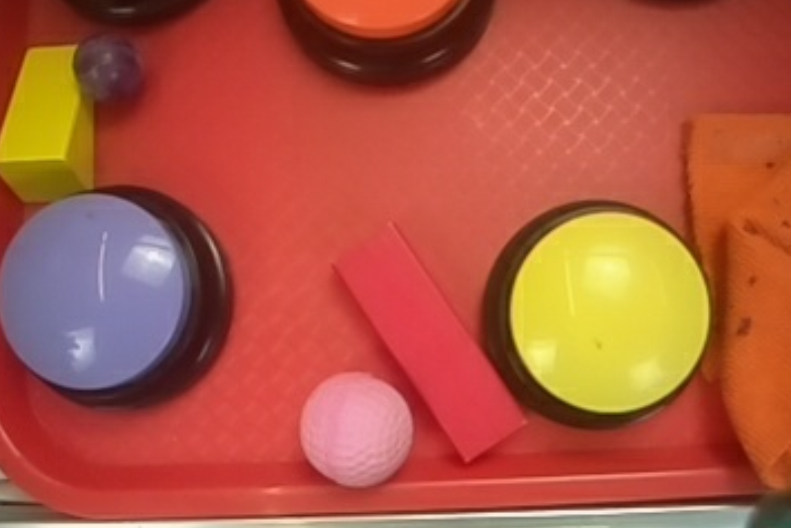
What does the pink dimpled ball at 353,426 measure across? Roughly 4.0 centimeters.
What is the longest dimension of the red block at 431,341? It's about 9.1 centimeters long.
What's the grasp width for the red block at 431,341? 2.8 centimeters, roughly.
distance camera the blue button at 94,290 About 25.5 centimeters.
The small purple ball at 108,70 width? The small purple ball at 108,70: about 2.4 centimeters.
